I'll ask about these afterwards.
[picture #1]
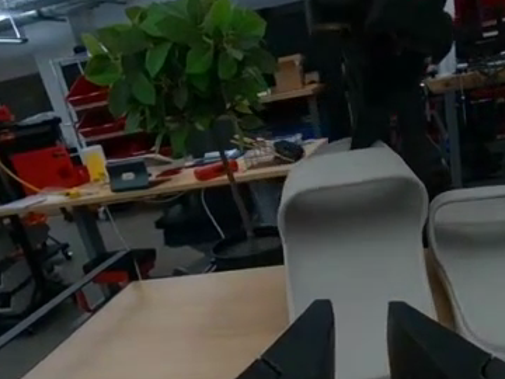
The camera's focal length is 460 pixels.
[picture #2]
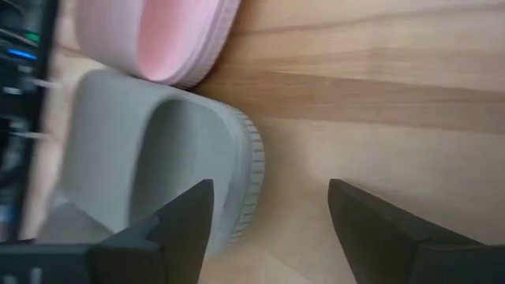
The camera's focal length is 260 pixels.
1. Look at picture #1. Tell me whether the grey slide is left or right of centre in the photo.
Right.
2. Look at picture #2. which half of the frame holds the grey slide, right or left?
Left.
